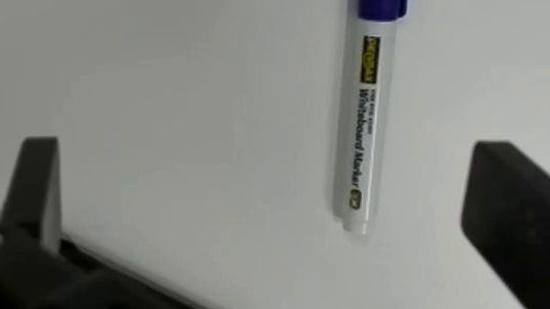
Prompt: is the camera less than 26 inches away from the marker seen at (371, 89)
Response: yes

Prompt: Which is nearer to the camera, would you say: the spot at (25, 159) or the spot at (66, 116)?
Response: the spot at (25, 159)

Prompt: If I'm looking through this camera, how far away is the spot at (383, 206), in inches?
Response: approximately 14.0 inches

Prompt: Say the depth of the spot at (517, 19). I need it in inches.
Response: approximately 13.2 inches

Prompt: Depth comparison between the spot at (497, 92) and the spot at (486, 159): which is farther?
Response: the spot at (497, 92)

